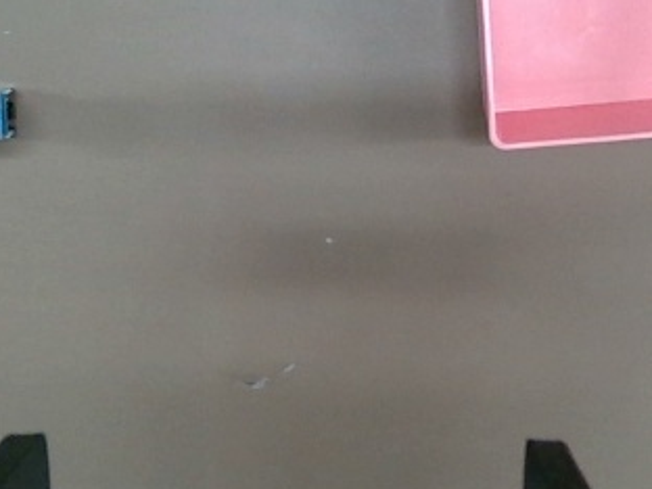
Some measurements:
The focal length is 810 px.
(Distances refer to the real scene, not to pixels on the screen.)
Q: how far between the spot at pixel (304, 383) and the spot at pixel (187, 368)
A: 3.1 inches
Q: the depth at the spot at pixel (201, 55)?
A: 19.3 inches
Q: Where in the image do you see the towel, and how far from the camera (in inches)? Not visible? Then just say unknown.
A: unknown
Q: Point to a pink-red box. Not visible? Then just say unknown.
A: (623, 34)
